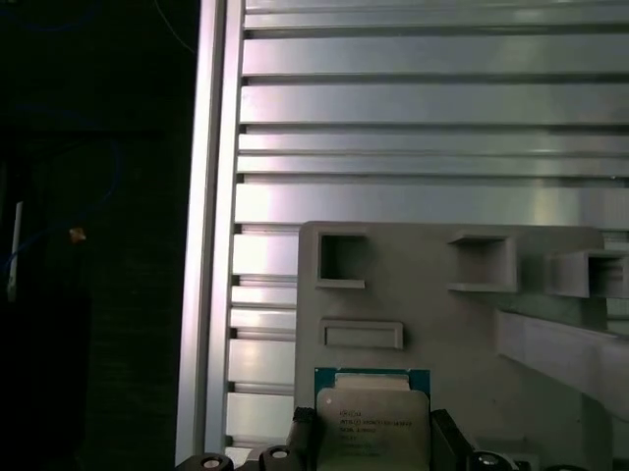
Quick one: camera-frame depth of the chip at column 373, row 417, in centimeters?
12.6 cm
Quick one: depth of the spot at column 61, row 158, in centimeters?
116.9 cm
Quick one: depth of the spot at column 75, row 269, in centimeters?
113.9 cm
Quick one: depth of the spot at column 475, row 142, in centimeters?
28.8 cm
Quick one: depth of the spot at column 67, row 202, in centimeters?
115.6 cm
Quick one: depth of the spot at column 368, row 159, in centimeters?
29.4 cm
